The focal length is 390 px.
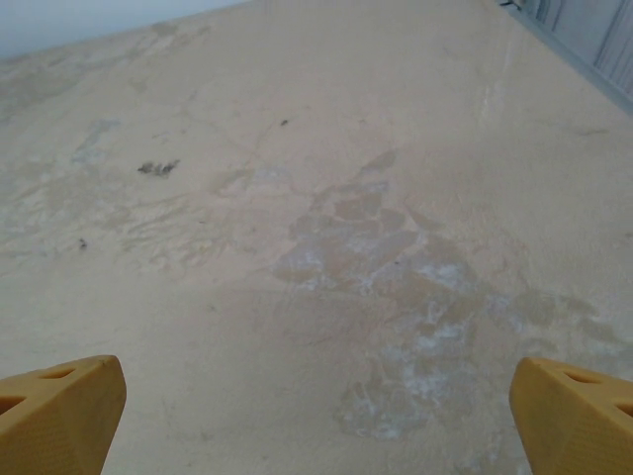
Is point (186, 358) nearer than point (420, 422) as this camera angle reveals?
No

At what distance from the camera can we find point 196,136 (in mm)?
304

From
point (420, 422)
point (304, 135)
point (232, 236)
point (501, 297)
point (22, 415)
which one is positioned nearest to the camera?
point (22, 415)

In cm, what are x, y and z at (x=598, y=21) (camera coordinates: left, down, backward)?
(-25.2, -18.9, -34.3)

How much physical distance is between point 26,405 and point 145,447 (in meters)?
0.121

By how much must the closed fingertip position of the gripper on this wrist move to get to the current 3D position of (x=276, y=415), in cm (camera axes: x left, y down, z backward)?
(1.7, 4.5, -7.5)

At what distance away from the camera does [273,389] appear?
6.94 inches

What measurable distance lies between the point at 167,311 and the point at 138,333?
1.8 centimetres

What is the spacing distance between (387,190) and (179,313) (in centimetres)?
13.9

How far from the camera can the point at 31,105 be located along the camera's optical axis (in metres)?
0.376

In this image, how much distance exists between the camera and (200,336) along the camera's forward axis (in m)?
0.198

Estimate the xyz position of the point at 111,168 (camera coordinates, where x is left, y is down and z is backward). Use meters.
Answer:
(0.155, -0.051, -0.295)

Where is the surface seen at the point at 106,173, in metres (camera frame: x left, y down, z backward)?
(0.157, -0.046, -0.292)

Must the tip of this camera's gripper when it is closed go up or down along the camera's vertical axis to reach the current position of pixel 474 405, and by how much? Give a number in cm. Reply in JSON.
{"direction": "down", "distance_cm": 3.6}

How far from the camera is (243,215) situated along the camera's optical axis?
245 mm

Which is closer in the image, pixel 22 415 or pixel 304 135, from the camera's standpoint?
pixel 22 415

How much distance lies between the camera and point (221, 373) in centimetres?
18.4

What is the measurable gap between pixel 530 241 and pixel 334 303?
0.107m

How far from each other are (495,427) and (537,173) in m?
0.149

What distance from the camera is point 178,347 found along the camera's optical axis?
0.642ft

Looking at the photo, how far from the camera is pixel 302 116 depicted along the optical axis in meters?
0.299

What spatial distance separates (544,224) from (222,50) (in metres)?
0.332

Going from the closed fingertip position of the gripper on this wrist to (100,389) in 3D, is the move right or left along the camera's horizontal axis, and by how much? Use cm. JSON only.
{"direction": "left", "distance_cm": 4.8}

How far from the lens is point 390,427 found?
16.0cm

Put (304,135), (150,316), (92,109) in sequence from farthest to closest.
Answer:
(92,109)
(304,135)
(150,316)

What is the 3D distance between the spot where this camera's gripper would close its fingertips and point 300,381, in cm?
8.9
